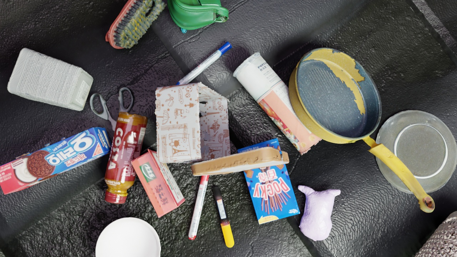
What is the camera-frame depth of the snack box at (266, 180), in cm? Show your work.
Edges: (257, 143), (279, 219)
Actual size across the line of sight ≈ 16.0 cm
Apparent size = √((279 − 257)² + (219 − 143)²) = 79 px
Focal length ≈ 330 px
Distance from the camera = focal length × actual size ÷ apparent size = 330 × 16.0 ÷ 79 = 66.8 cm
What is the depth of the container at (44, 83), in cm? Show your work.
Edges: (13, 69), (88, 95)
Actual size across the line of sight ≈ 15.6 cm
Apparent size = √((88 − 13)² + (95 − 69)²) = 79 px
Distance from the camera = focal length × actual size ÷ apparent size = 330 × 15.6 ÷ 79 = 65.2 cm
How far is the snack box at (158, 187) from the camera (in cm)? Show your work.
Edges: (143, 154), (172, 210)
Actual size across the line of sight ≈ 11.8 cm
Apparent size = √((172 − 143)² + (210 − 154)²) = 63 px
Distance from the camera = focal length × actual size ÷ apparent size = 330 × 11.8 ÷ 63 = 61.8 cm
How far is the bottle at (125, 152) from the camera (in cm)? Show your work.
Edges: (133, 114), (114, 203)
Actual size across the line of sight ≈ 17.9 cm
Apparent size = √((133 − 114)² + (203 − 114)²) = 91 px
Distance from the camera = focal length × actual size ÷ apparent size = 330 × 17.9 ÷ 91 = 64.9 cm
